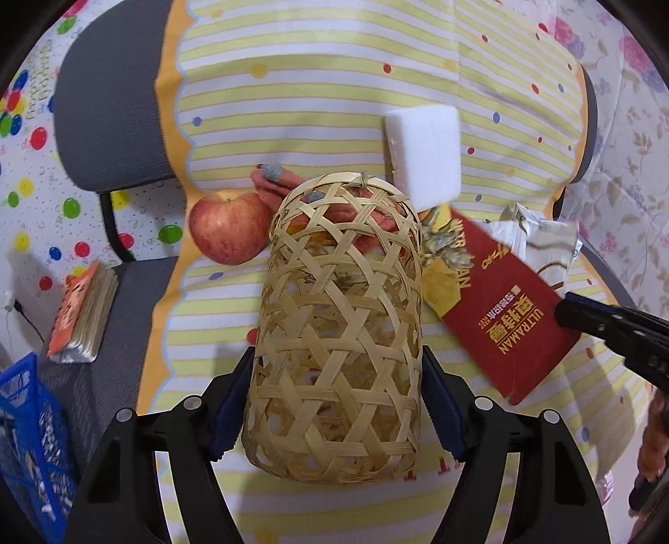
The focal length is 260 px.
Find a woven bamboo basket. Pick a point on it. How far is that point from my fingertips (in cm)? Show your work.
Where the fingertips would meet: pixel (336, 352), depth ≈ 13.1 cm
Woven bamboo basket: pixel (333, 406), depth ≈ 6.9 cm
Ahead = object depth − fingertip depth = 6.9 − 13.1 = -6.2 cm
Right of the fingertips ≈ -0.1 cm
Down from the fingertips ≈ 0.0 cm
Distance = √(ahead² + right² + down²) = √((-6.2)² + (-0.1)² + 0.0²) = 6.2 cm
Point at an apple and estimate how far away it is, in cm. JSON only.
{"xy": [228, 231], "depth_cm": 20.1}
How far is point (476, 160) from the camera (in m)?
0.254
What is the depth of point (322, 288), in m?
0.090
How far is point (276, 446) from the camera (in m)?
0.065
